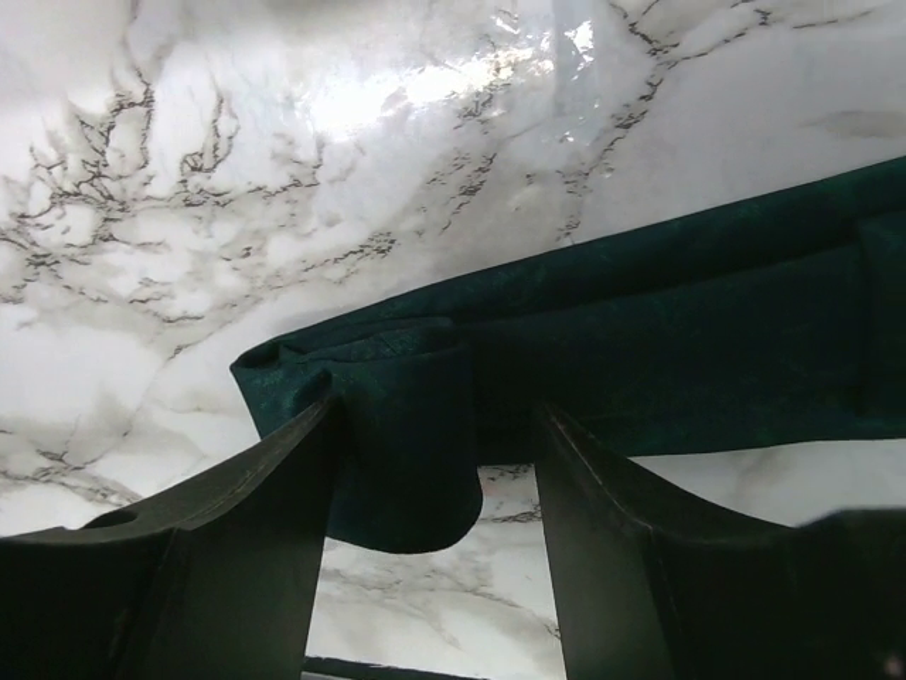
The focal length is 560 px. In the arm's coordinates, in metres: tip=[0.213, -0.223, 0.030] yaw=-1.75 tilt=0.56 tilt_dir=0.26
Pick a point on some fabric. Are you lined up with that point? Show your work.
Fabric: pixel (741, 325)
Going straight down, the gripper lands at: (433, 416)
Error right in the picture ≈ 0.072 m
Error up in the picture ≈ 0.030 m
Picture right, in the arm's axes = (cos(yaw), sin(yaw)) = (cos(-1.75), sin(-1.75)) = (-0.178, -0.984)
Picture up, in the arm's axes = (-sin(yaw), cos(yaw)) = (0.984, -0.178)
Move = error right × picture right + error up × picture up = 0.072 × (-0.178, -0.984) + 0.030 × (0.984, -0.178) = (0.017, -0.076) m
Goal = tip + move = (0.213, -0.223) + (0.017, -0.076) = (0.230, -0.299) m
Distance to move = √(0.017² + (-0.076)²) = 0.078 m
Lined up (within 0.02 m)? 0.078 ≥ 0.02, so no
